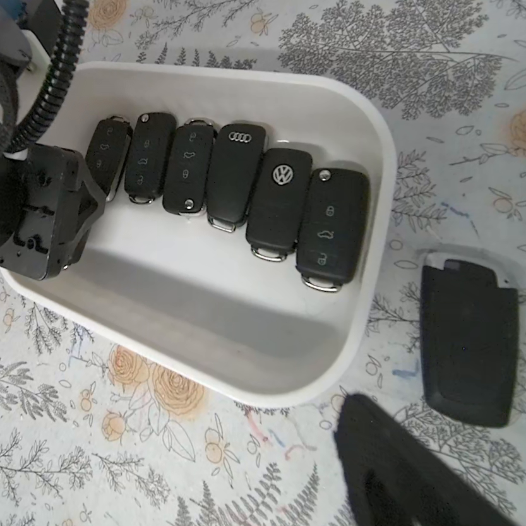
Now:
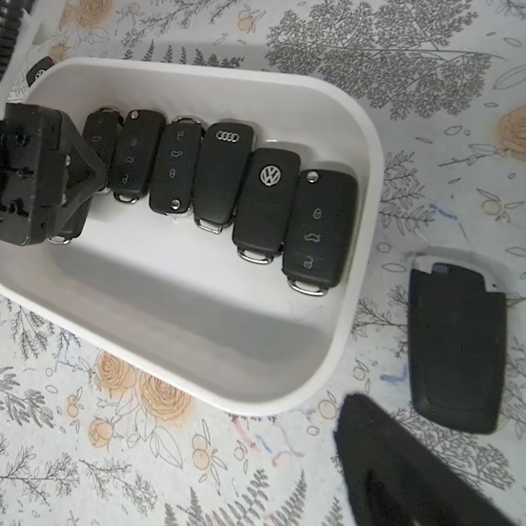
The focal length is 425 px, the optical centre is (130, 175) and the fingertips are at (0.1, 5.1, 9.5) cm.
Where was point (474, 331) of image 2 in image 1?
[485, 326]
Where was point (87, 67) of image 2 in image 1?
[100, 71]
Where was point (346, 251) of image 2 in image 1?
[359, 247]
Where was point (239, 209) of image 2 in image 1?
[252, 209]
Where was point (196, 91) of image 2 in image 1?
[209, 93]
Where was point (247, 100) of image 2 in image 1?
[259, 101]
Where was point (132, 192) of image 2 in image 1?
[147, 193]
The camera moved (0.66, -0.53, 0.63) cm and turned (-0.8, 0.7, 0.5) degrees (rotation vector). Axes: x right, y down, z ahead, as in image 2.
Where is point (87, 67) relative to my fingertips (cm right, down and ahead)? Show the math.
Match in image 1: (100, 71)
Lens distortion: small
Corrected for the turn = (100, 71) rotated by (0.8, -0.7, -0.5) degrees = (94, 65)
Disparity in x = 94 - 87 = 7 px, too small to triangulate
Estimated depth ≈ 30.5 cm
Right of the camera ≈ -3.1 cm
Down from the camera ≈ -7.2 cm
Offset = (right, down, depth) - fingertips = (-3.1, -7.2, 30.5) - (0.1, 5.1, 9.5) = (-3.2, -12.3, 21.0) cm
Between the fingers? no
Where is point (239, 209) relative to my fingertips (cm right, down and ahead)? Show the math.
Match in image 1: (252, 209)
Lens distortion: small
Corrected for the turn = (252, 209) rotated by (0.8, -0.7, -0.5) degrees = (247, 202)
Disparity in x = 247 - 239 = 8 px, too small to triangulate
Estimated depth ≈ 27.0 cm
Right of the camera ≈ 7.0 cm
Down from the camera ≈ 2.0 cm
Offset = (right, down, depth) - fingertips = (7.0, 2.0, 27.0) - (0.1, 5.1, 9.5) = (6.9, -3.1, 17.5) cm
Between the fingers? no
